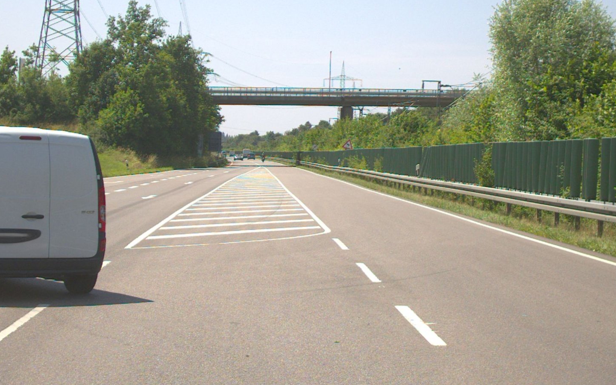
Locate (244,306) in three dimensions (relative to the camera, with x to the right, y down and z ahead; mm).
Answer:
(-634, 1125, 14577)

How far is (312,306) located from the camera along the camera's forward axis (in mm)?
14651

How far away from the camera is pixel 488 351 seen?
1145 cm

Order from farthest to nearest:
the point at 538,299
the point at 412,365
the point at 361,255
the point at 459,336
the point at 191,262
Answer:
the point at 361,255
the point at 191,262
the point at 538,299
the point at 459,336
the point at 412,365

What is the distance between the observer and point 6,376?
32.5ft

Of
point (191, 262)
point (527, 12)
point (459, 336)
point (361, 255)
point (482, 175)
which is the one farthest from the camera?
point (527, 12)

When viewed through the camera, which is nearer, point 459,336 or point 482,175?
point 459,336

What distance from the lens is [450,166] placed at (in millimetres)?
52032

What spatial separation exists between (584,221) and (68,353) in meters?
20.8

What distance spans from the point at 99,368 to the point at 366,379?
75.1 inches

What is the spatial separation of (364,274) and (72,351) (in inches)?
317

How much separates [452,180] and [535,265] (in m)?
28.7

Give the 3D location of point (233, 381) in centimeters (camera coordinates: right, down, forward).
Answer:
(-50, 125, 981)

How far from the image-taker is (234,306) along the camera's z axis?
14.5 m

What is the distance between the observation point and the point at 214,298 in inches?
608

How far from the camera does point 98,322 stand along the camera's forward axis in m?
13.2

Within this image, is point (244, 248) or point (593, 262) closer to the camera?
point (593, 262)

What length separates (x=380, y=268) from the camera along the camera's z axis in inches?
774

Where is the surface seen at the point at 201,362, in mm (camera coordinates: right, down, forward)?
(-776, 1231, 10708)

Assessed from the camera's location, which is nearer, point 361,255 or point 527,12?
point 361,255

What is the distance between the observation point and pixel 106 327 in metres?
12.6

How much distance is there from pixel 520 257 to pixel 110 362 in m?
12.7

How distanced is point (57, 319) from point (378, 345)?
3228 millimetres
